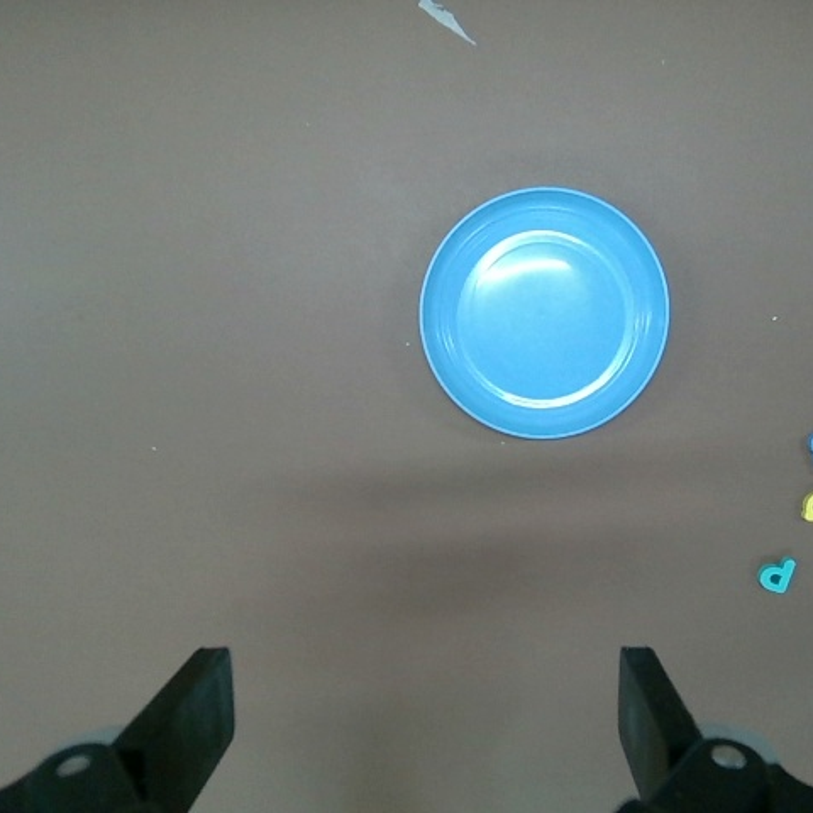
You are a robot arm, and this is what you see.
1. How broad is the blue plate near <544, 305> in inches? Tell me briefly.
The blue plate near <544, 305> has a width of 7.7 in.
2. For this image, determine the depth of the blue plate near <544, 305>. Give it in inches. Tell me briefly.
The blue plate near <544, 305> lies at roughly 21.1 in from the camera.
